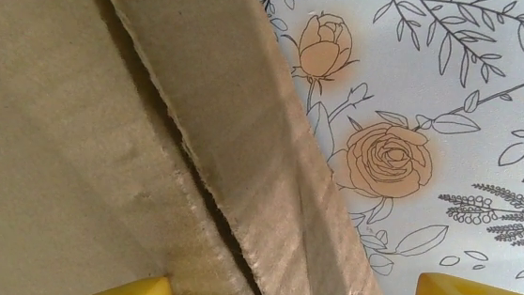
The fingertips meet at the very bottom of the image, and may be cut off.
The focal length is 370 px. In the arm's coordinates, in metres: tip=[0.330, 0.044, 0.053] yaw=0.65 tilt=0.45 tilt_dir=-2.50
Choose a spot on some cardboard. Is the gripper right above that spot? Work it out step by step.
Cardboard: at (123, 223)
Spot straight below the gripper: (294, 292)
Gap right in the image ≈ -0.045 m
Gap up in the image ≈ 0.015 m
Image right, in the arm's axes = (cos(yaw), sin(yaw)) = (cos(0.65), sin(0.65)) = (0.796, 0.605)
Image up, in the arm's axes = (-sin(yaw), cos(yaw)) = (-0.605, 0.796)
Move = gap right × image right + gap up × image up = -0.045 × (0.796, 0.605) + 0.015 × (-0.605, 0.796) = (-0.045, -0.015) m
Target = tip + move = (0.330, 0.044) + (-0.045, -0.015) = (0.285, 0.029) m
Distance to move = √((-0.045)² + (-0.015)²) = 0.047 m
Lined up (within 0.02 m)? 0.047 ≥ 0.02, so no
